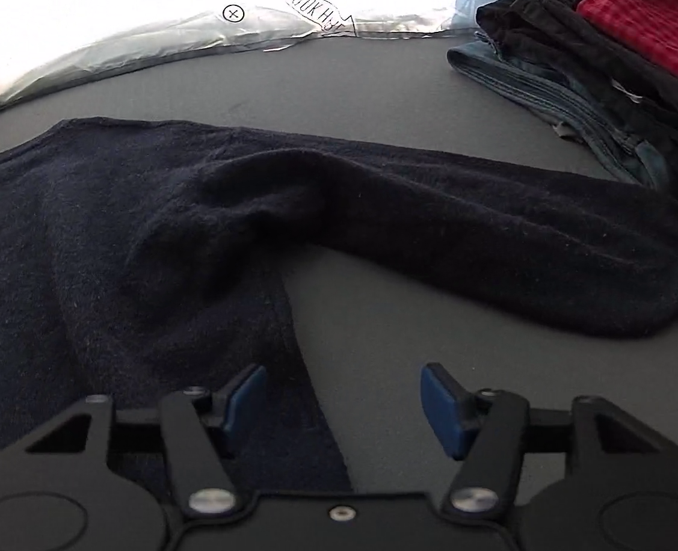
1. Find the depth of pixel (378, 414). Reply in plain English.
About 19.9 cm from the camera.
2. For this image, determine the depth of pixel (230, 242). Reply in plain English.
That's 23.5 cm.
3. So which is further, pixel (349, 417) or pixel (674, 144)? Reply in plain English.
Pixel (674, 144) is the more distant one.
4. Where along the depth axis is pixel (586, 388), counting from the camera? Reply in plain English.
Somewhere near 20.6 cm.
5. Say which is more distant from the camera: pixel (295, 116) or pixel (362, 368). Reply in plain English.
Pixel (295, 116), it's more distant.
